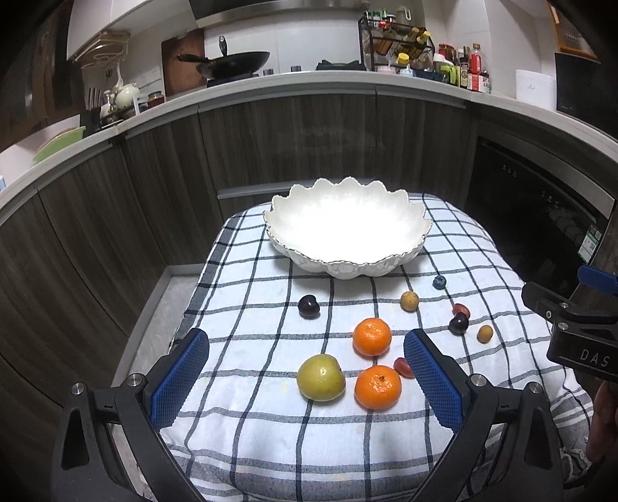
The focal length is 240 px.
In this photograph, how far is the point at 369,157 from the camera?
743 millimetres

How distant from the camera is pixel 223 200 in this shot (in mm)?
846

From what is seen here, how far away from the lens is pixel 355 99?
24.04 inches

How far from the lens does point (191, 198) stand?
83.4 cm

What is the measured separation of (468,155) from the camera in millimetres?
688

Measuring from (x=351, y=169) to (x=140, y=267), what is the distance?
0.94 meters

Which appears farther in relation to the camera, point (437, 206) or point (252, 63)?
point (252, 63)

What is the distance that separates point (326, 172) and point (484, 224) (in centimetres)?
61.8

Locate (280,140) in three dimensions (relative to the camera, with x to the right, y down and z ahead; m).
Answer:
(-0.086, -0.406, 0.708)

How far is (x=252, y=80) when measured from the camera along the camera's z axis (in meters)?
0.55

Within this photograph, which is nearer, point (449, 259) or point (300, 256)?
point (300, 256)

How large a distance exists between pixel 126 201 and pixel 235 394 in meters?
0.92

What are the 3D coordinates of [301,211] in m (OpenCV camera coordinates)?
(-0.009, -0.105, 0.471)

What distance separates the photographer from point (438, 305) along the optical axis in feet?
0.97

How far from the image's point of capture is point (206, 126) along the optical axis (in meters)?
0.66

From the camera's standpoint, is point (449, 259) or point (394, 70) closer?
point (449, 259)

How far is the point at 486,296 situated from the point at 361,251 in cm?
22.8

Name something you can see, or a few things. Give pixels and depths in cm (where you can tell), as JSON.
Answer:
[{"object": "wok", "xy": [232, 62]}, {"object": "checked cloth", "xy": [251, 425], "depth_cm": 19.5}, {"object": "green apple", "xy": [321, 377], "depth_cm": 19.7}, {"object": "white scalloped bowl", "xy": [348, 263], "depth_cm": 28.1}]
